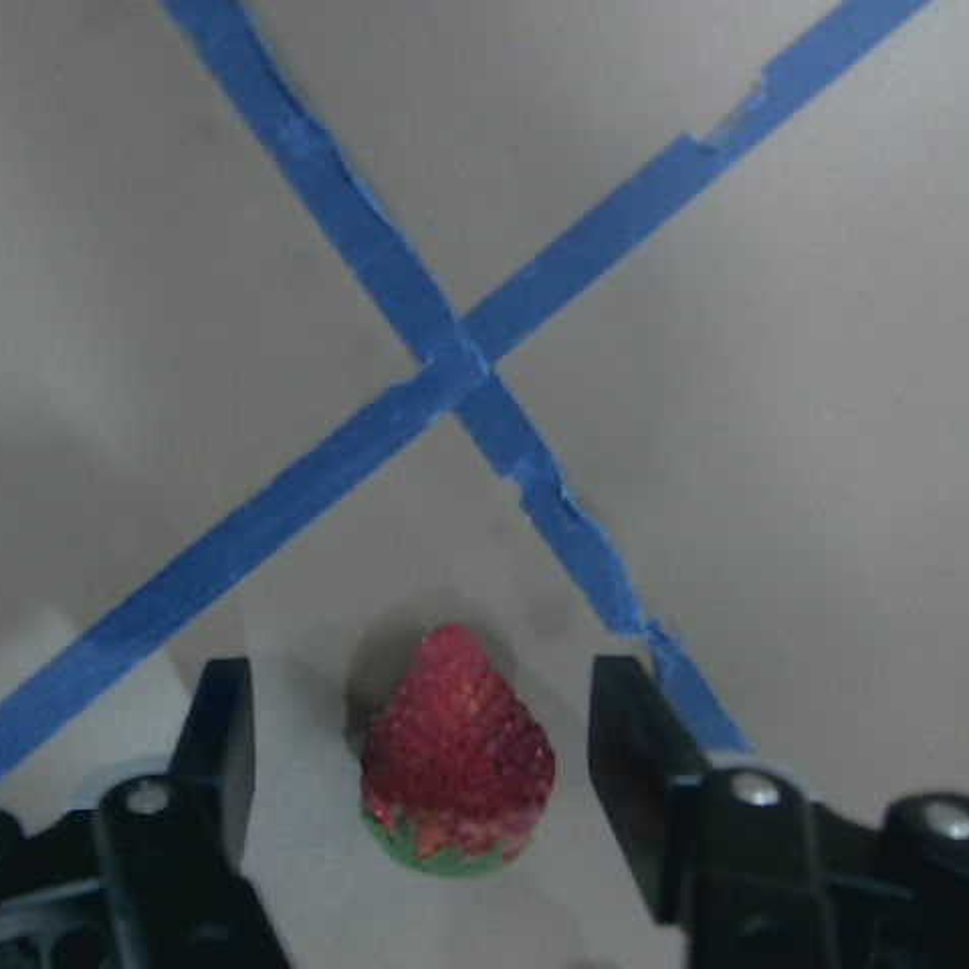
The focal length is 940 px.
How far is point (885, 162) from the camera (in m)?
0.165
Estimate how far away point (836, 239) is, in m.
0.166
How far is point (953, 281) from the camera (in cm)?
17.5
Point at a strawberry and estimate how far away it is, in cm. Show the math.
Pixel: (459, 762)
Opposite edges: (403, 861), (508, 684)
Apparent size = sqrt((508 - 403)^2 + (861 - 684)^2) = 206 px
Actual size ≈ 3.2 cm
Distance = focal length * actual size / apparent size = 940 * 3.2 / 206 = 14.6 cm
